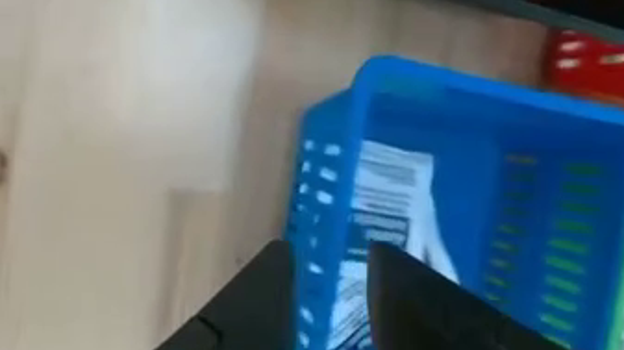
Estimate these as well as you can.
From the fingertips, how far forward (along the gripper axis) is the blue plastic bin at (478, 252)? roughly 12.0cm
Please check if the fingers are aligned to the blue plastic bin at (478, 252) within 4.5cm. no
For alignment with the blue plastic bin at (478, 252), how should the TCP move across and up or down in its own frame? right: 7.2cm, then down: 6.6cm
